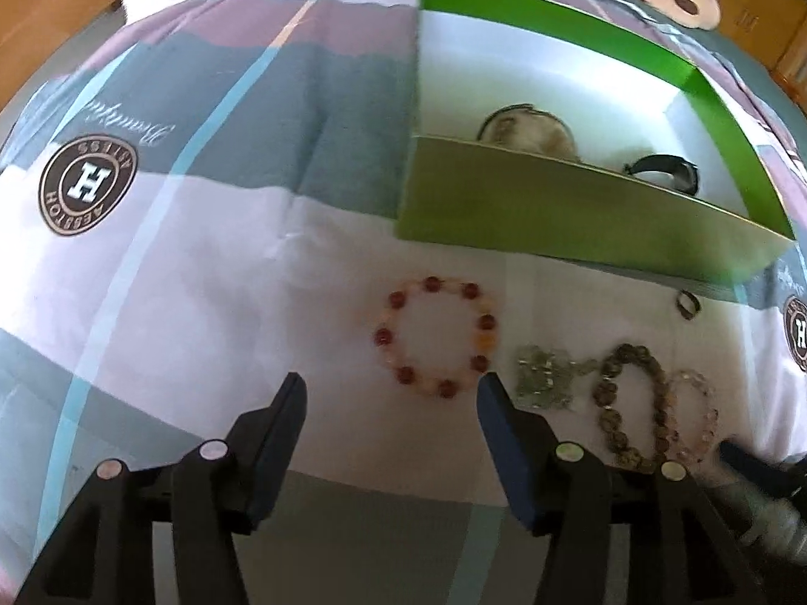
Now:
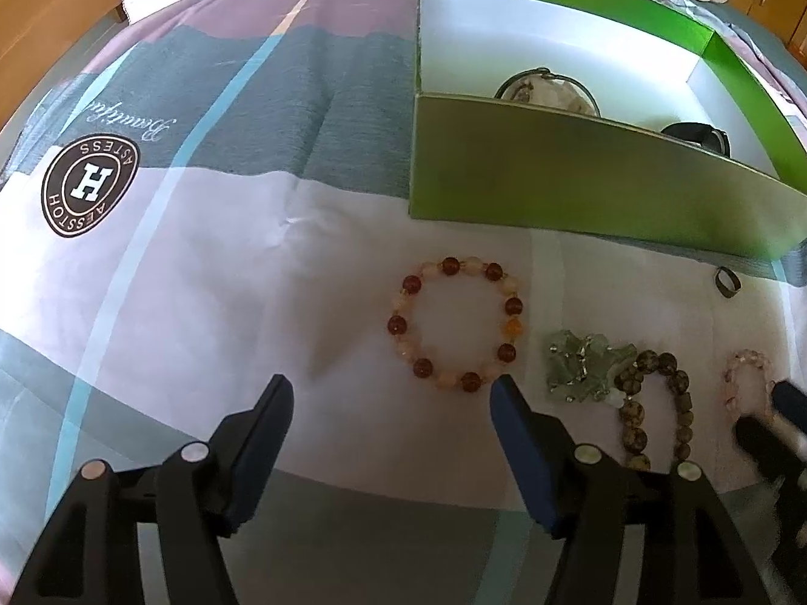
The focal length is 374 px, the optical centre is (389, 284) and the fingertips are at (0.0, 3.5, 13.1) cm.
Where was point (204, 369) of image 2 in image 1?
[202, 371]
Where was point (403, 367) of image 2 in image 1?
[387, 373]
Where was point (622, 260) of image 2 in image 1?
[589, 284]
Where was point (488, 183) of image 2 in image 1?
[470, 212]
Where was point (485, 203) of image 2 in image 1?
[466, 229]
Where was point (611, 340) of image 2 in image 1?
[574, 356]
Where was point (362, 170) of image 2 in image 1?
[353, 190]
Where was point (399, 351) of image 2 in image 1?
[385, 360]
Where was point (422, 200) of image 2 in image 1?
[409, 223]
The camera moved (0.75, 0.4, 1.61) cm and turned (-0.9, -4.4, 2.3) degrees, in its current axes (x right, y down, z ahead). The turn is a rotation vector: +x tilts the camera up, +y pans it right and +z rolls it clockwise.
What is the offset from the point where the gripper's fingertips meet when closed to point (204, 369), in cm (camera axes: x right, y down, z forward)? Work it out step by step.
In image 1: (202, 371)
Lens distortion: large, but it has little effect on this depth
Without the rotation = (202, 371) rotated by (0.9, 4.4, -2.3) degrees = (241, 369)
Parallax in x = 241 - 204 = 37 px
Pixels from centre = 241 - 389 = -148 px
Depth = (focal length * move right - pixels from centre * move ahead) / parallax = (374 * 0.75 - (-148) * 1.61) / 37 = (280.5 - (-238.28)) / 37 = 518.78 / 37 = 14.0 cm
Right of the camera ≈ -7.8 cm
Down from the camera ≈ 3.6 cm
Offset = (right, down, depth) - fingertips = (-7.8, 3.6, 14.0) - (0.0, 3.5, 13.1) = (-7.8, 0.1, 0.9) cm
Between the fingers? no
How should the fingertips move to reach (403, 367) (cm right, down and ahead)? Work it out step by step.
In image 1: (387, 373)
Lens distortion: small
Without the rotation = (387, 373) rotated by (0.9, 4.4, -2.3) degrees = (419, 366)
Parallax in x = 419 - 403 = 16 px
Pixels from centre = 419 - 389 = 30 px
Depth = (focal length * move right - pixels from centre * move ahead) / parallax = (374 * 0.75 - 30 * 1.61) / 16 = (280.5 - 48.3) / 16 = 232.2 / 16 = 14.5 cm
Right of the camera = (x - centre x) * depth / focal length = (403 - 389) * 14.5 / 374 = 0.5 cm
Down from the camera = (y - centre y) * depth / focal length = (367 - 284) * 14.5 / 374 = 3.2 cm
Offset = (right, down, depth) - fingertips = (0.5, 3.2, 14.5) - (0.0, 3.5, 13.1) = (0.5, -0.3, 1.4) cm
Between the fingers? maybe
